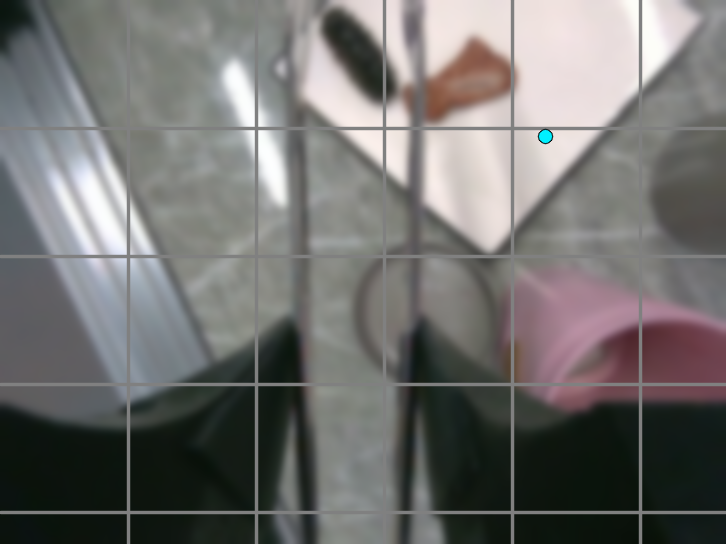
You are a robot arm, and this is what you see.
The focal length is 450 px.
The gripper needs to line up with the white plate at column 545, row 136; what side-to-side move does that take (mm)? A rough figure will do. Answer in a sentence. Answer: It's 129 millimetres right.
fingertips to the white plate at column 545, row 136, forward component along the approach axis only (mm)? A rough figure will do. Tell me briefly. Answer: About 199 millimetres along the axis.
